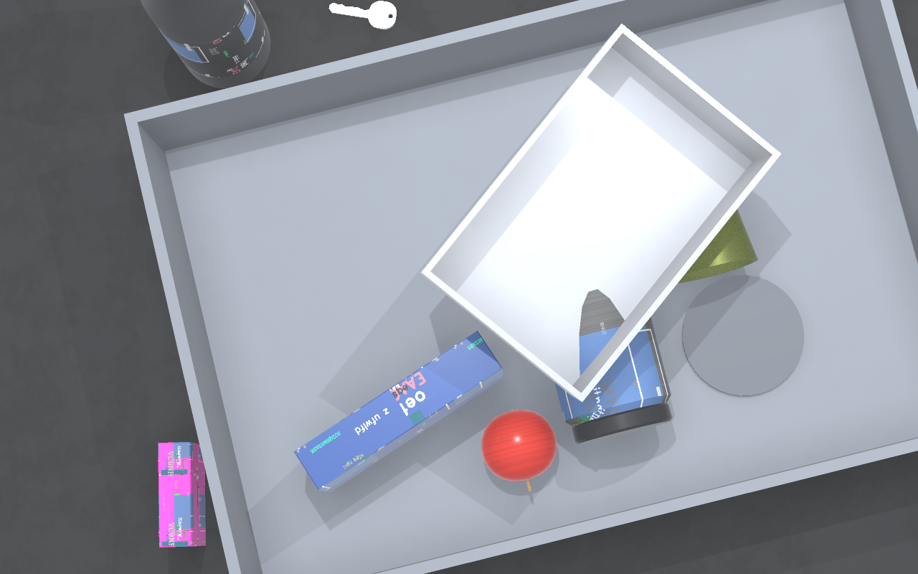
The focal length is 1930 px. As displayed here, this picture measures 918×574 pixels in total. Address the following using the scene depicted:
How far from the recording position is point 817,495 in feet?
5.149

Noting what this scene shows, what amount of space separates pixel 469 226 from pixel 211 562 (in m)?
0.352

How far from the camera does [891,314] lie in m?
1.582

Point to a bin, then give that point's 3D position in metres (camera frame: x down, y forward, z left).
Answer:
(600, 209), at (-0.060, 1.505, -0.110)

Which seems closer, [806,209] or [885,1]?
[885,1]

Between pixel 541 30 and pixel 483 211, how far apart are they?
0.506 feet

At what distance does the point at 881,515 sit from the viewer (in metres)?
1.566

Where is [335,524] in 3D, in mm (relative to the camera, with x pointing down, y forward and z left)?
(194, 1576, 101)

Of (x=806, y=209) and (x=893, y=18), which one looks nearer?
(x=893, y=18)

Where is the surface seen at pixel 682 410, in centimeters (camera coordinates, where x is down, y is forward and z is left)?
(10.1, 157.8, -18.3)

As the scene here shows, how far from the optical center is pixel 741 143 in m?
1.476

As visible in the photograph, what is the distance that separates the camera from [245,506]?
5.153ft

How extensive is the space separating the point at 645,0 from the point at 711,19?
11.8 cm

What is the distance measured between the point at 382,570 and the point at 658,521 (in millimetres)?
228

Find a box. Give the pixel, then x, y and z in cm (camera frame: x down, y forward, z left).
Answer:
[400, 413], at (9.8, 148.8, 4.5)

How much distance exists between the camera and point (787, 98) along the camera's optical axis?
160.7 centimetres

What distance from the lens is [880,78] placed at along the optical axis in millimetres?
1557

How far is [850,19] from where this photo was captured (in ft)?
5.281

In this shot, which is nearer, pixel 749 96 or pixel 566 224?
pixel 566 224
